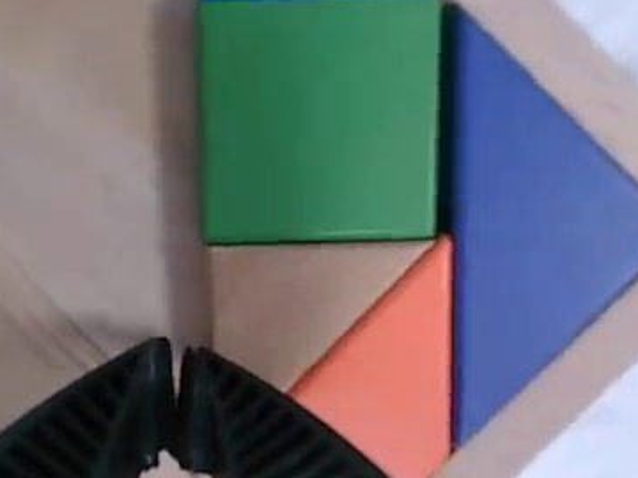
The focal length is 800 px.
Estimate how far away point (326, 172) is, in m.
0.12
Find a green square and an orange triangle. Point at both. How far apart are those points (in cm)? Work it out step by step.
Green square: pixel (318, 84), depth ≈ 11.3 cm
Orange triangle: pixel (376, 388), depth ≈ 12.1 cm
Offset in the image plane ≈ 4.6 cm
Depth offset = 12.1 − 11.3 = 0.8 cm
Distance = √(offset in the image plane² + depth offset²) = √(4.6² + 0.8²) = 4.7 cm
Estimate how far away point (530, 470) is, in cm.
13.1
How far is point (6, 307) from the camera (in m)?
0.12
